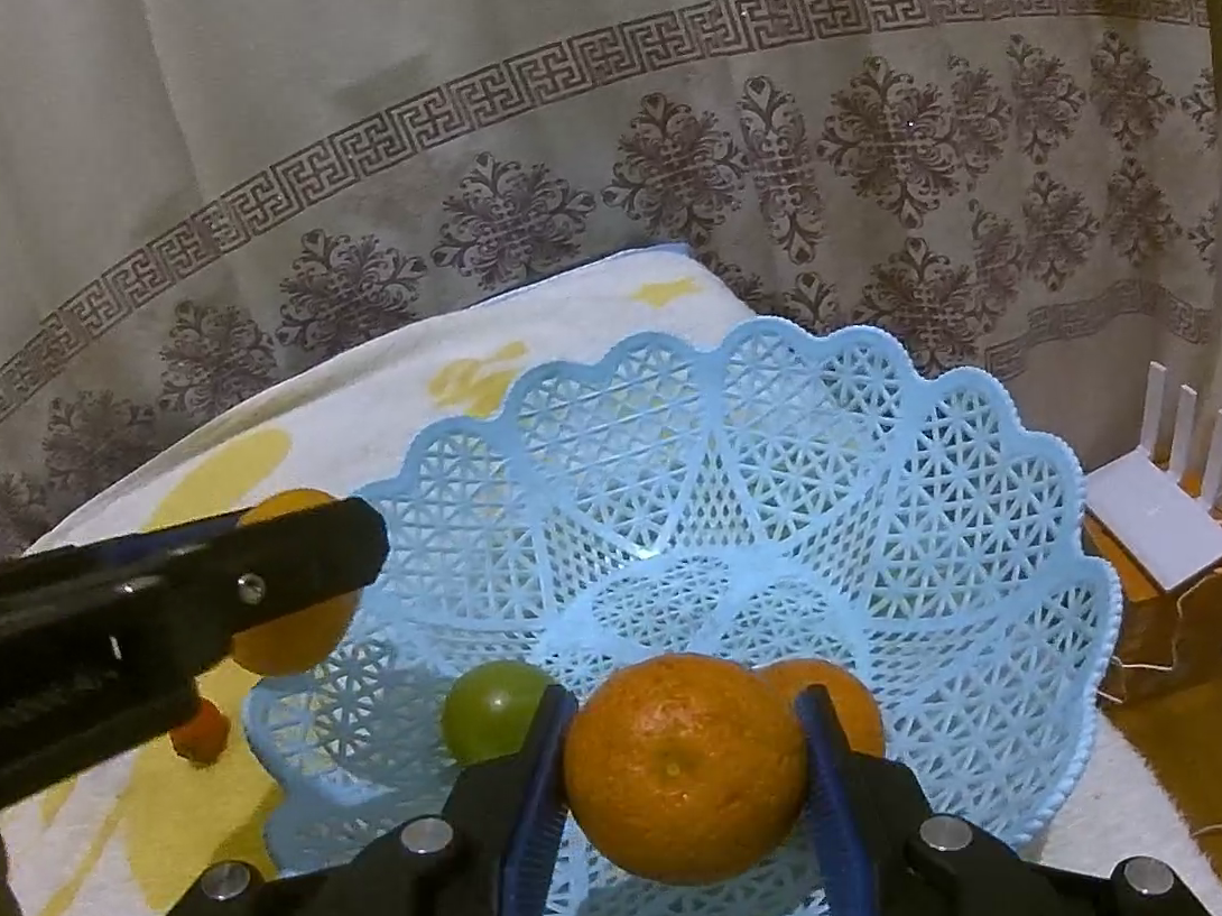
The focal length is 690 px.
Operator: If the camera image were flipped horizontally, on which side of the orange at (x=684, y=757) would the green fruit at (x=491, y=706) appear, right or left?
Robot: right
Operator: To stretch a string straight from the camera to one object, which needs the longer string, the orange at (x=684, y=757) or the green fruit at (x=491, y=706)?
Robot: the green fruit
Operator: From the camera's view, does putting your hand on the left side of the orange at (x=684, y=757) and pushing move the orange at (x=684, y=757) toward the green fruit at (x=491, y=706)?
Robot: no
Operator: Suppose the green fruit at (x=491, y=706) and the orange at (x=684, y=757) were shifted, keeping their distances from the camera, so it looked straight through both. Which would be at the back, the green fruit at (x=491, y=706) or the orange at (x=684, y=757)?
Robot: the green fruit
